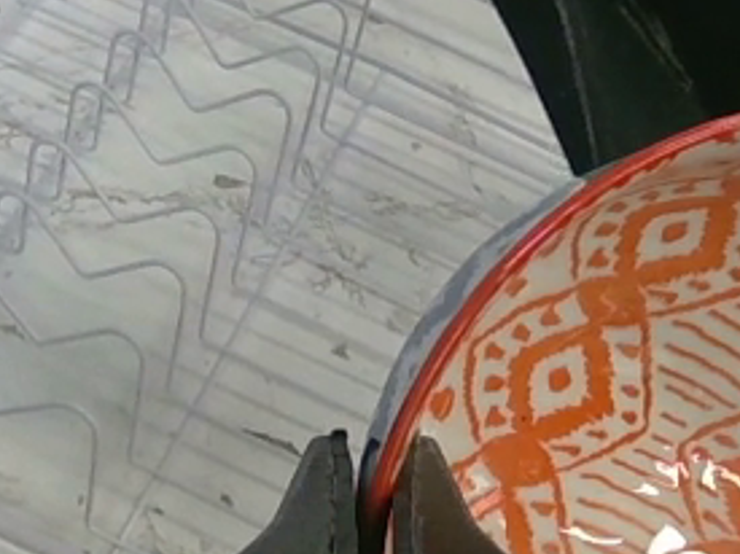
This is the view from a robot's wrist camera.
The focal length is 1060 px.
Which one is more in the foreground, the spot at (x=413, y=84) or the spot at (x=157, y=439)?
It's the spot at (x=157, y=439).
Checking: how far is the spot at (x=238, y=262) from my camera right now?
Estimated at 48.8 cm.
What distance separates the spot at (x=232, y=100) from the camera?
It's 52.9 cm away.
